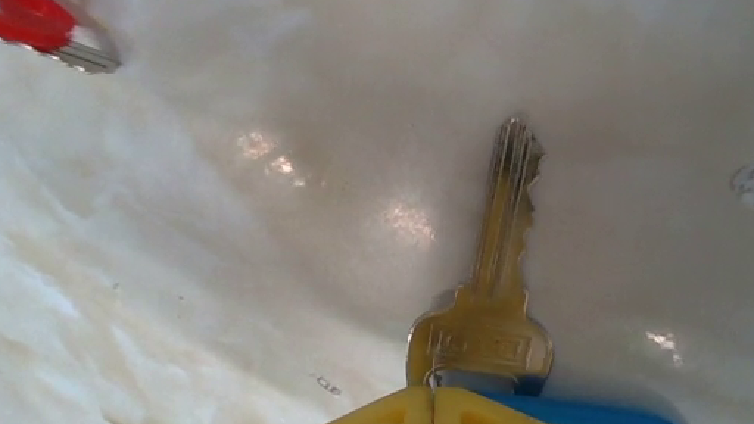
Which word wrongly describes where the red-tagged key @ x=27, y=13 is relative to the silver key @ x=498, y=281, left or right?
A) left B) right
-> B
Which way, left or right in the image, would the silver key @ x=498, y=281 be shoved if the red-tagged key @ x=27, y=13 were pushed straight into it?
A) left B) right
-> B
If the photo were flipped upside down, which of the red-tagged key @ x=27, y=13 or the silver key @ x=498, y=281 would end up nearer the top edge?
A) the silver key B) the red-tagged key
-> A
